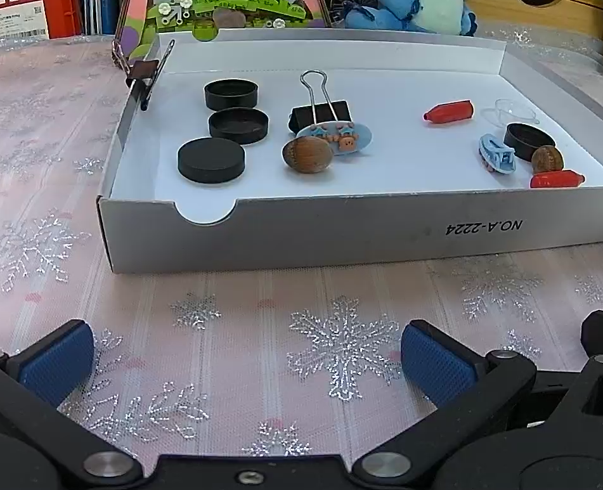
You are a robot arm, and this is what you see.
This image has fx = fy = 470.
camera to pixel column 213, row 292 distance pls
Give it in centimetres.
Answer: 17.1 centimetres.
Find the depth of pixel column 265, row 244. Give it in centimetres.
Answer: 17.0 centimetres.
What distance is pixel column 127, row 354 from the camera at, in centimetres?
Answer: 14.7 centimetres.
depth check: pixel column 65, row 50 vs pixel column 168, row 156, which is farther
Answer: Pixel column 65, row 50.
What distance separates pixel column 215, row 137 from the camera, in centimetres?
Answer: 25.0 centimetres.
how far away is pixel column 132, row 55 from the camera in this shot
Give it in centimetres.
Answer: 34.6 centimetres.
